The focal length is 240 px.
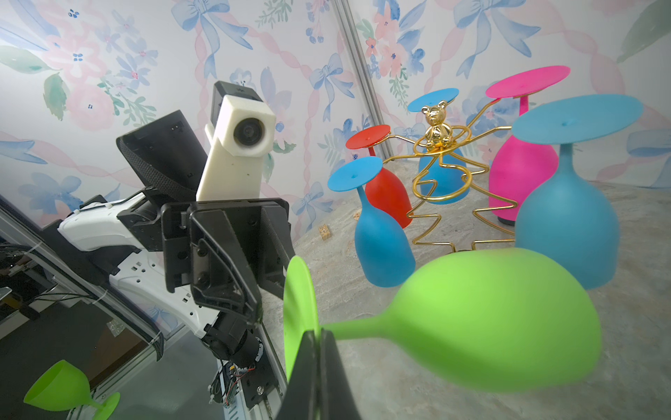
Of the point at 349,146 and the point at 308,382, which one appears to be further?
the point at 349,146

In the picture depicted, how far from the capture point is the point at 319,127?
82.5 centimetres

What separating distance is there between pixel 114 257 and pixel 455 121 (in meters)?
0.867

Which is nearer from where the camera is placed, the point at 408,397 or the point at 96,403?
the point at 408,397

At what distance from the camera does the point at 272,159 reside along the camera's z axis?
765 millimetres

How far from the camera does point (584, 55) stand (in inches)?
16.74

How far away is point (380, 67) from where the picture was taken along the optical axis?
79.0 centimetres

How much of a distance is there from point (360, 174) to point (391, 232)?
9.1cm

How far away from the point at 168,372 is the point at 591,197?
0.867 metres

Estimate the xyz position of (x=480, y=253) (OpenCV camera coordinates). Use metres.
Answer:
(0.100, 0.025, 0.144)

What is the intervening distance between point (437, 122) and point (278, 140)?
560 mm

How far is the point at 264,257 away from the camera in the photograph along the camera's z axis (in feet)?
0.617

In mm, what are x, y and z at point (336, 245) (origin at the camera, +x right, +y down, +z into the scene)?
(55, 100, 709)

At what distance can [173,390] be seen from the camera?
570 mm

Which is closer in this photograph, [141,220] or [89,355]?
[141,220]

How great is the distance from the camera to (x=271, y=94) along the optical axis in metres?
0.714

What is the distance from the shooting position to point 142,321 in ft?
2.233

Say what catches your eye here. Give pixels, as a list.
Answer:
- green wine glass [490,320]
- gold wine glass rack [439,159]
